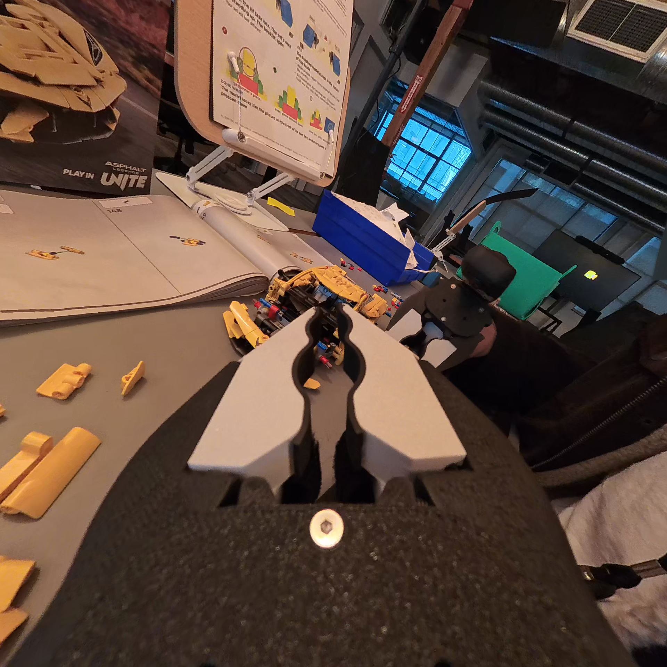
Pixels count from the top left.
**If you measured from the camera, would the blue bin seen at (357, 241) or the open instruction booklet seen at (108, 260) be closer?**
the open instruction booklet

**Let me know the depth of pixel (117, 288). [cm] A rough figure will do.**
25cm

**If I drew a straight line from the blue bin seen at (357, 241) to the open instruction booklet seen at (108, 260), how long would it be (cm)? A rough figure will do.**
52cm

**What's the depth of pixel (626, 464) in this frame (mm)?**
262mm

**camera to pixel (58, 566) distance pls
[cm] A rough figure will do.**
12cm

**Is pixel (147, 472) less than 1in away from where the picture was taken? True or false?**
false

